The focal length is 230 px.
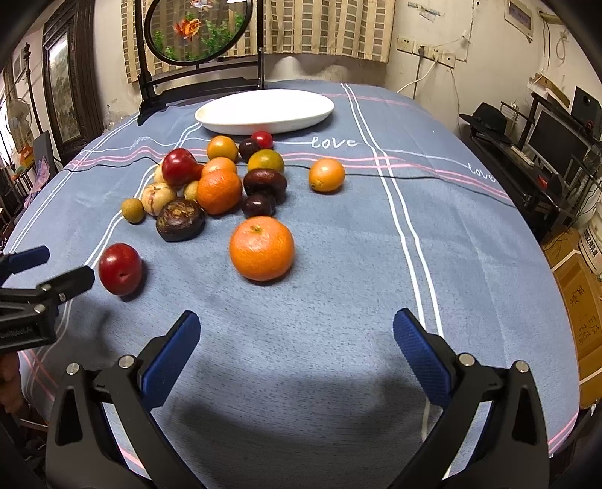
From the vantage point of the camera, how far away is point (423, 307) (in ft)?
0.475

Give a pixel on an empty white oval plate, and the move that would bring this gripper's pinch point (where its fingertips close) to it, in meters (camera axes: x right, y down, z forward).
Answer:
(265, 110), offset (-0.067, -0.311, 0.280)

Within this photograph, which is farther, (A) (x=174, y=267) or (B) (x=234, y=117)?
(B) (x=234, y=117)

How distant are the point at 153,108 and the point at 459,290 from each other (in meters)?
0.782

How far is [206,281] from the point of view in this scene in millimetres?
161

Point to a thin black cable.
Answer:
[414, 177]

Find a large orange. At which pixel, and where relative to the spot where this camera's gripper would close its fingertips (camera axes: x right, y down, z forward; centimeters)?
(261, 248), offset (-2.4, -3.5, 1.6)

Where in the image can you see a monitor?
(556, 138)

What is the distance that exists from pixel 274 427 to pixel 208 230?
0.167 metres

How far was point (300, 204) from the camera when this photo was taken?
0.219 m

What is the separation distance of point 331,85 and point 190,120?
0.410 metres

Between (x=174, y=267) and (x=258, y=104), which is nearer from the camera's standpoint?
(x=174, y=267)

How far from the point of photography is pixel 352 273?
0.549ft

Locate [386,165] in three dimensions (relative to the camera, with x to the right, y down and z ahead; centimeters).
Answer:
(11.0, -10.0, 26.1)

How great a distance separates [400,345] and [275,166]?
193mm

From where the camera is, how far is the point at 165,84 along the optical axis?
94.6cm

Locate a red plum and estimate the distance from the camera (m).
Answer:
[120,268], 0.135 m

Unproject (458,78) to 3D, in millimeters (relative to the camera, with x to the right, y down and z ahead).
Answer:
(870, -905, 767)

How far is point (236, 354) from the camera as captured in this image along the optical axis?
12.7 cm

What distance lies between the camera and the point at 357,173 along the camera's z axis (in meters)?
0.258

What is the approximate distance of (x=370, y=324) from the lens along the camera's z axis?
141 millimetres

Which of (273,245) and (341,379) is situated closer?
(341,379)
